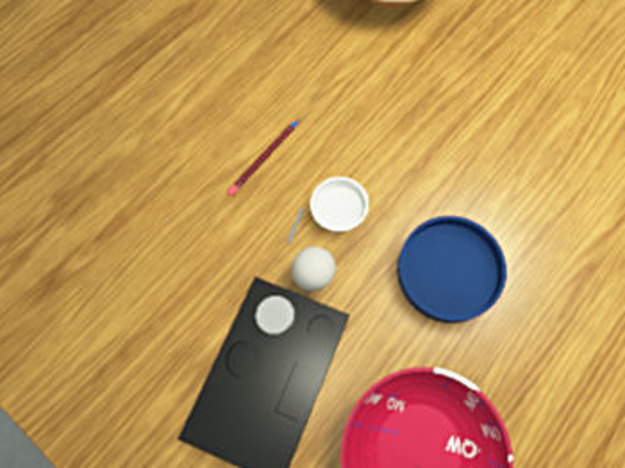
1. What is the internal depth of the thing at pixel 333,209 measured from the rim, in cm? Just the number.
1.3
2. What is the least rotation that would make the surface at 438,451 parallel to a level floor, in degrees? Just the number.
0
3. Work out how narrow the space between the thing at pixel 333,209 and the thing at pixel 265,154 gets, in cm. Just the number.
6.5
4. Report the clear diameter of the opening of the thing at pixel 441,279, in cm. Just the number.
9.1
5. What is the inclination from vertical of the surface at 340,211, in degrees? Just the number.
90
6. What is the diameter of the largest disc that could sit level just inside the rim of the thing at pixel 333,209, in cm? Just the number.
5.0
